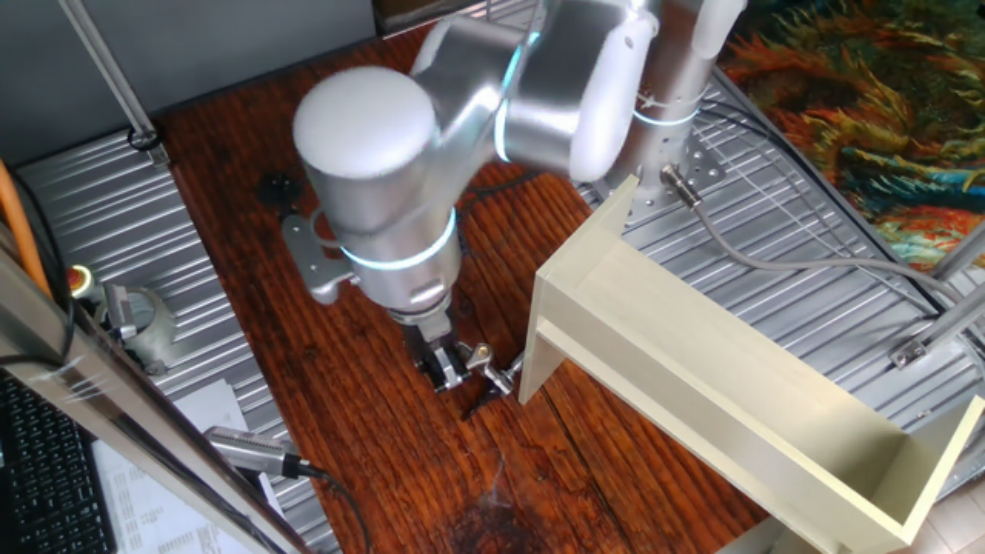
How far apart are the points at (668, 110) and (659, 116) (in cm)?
1.9
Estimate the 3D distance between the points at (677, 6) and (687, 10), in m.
0.01
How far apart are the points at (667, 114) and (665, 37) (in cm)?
13.7
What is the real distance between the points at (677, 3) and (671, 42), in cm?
6.8
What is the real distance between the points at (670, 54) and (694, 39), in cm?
4.7
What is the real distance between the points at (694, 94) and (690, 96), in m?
0.009
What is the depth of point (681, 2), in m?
0.92
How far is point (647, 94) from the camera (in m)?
1.07
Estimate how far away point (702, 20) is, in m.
0.92
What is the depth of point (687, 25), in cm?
94.2
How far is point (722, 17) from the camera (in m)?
0.92
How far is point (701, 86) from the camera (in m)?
1.06
